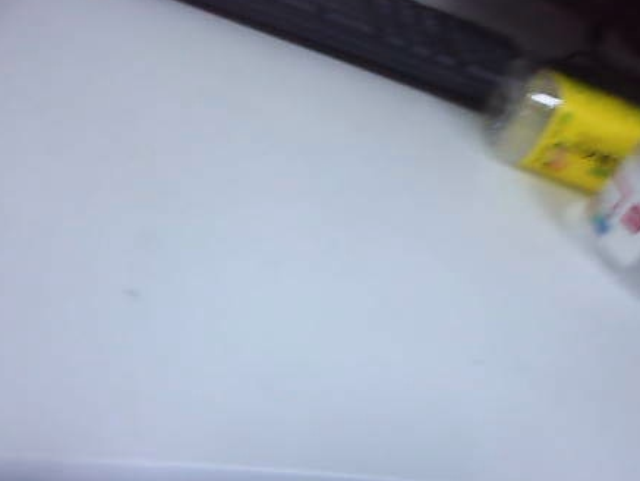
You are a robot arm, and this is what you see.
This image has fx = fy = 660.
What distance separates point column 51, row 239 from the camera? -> 9.1 inches
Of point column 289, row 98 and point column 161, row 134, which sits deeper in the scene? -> point column 289, row 98
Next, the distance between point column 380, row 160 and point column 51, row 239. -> 7.4 inches
